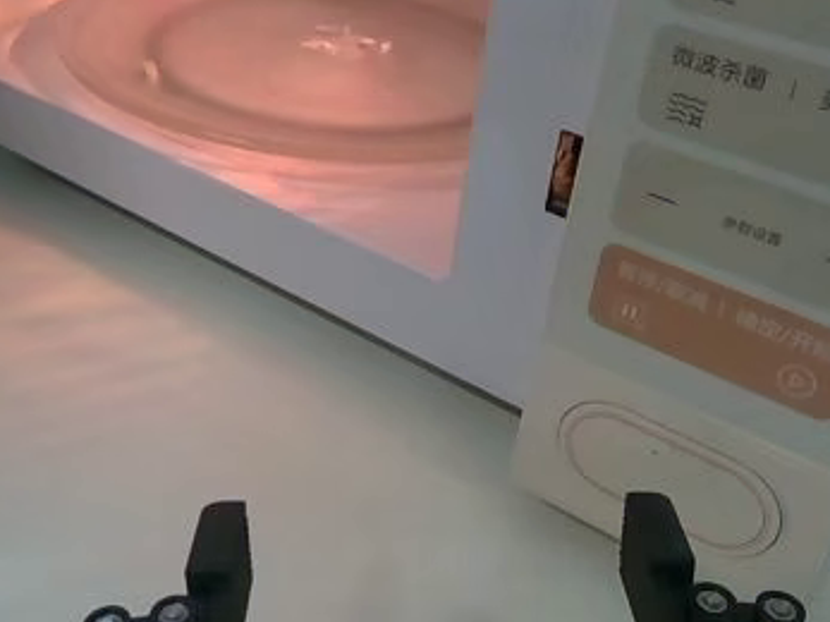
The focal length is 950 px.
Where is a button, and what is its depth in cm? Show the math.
Location: (618, 448)
Opposite edges: (561, 423), (779, 532)
Apparent span = √((779 - 561)² + (532 - 423)²) = 244 px
Actual span ≈ 5.5 cm
Depth = focal length × actual span / apparent span = 950 × 5.5 / 244 = 21.4 cm
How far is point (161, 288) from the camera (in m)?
0.34
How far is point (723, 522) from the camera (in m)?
0.22
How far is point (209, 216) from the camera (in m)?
0.32
